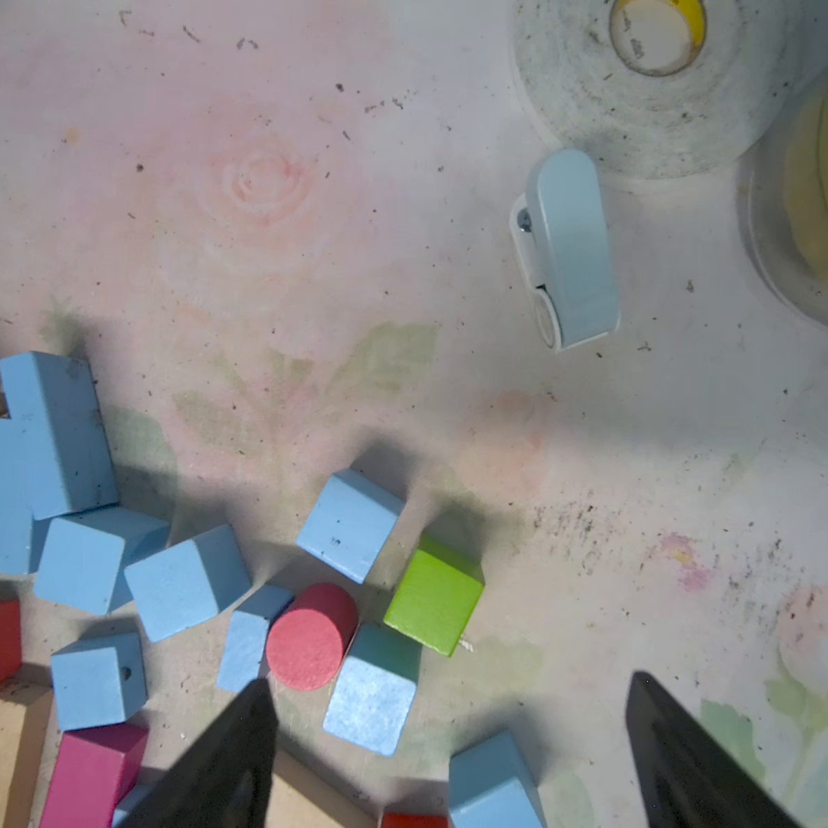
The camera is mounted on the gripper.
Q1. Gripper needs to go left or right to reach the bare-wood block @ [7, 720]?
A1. Left

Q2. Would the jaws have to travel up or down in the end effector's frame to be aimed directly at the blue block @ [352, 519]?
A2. Down

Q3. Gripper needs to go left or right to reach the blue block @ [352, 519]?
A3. Left

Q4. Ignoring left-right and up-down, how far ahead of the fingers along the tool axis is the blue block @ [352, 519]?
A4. ~0.084 m

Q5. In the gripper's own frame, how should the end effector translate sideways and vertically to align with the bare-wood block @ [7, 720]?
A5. Left by 0.184 m; down by 0.102 m

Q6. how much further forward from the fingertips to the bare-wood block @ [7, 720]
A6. ~0.061 m

